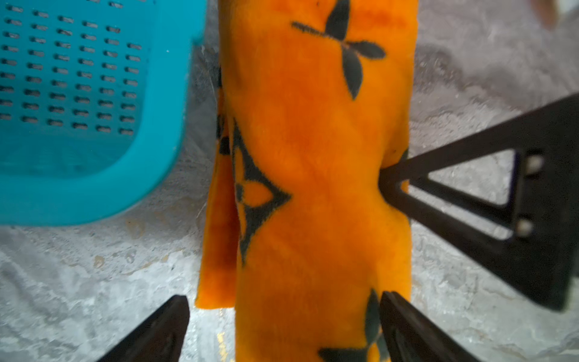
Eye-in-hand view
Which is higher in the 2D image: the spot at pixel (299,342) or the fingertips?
the fingertips
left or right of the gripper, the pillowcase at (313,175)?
right
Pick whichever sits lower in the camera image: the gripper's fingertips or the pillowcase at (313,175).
the gripper's fingertips
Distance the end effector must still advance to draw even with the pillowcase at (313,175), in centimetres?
2.5
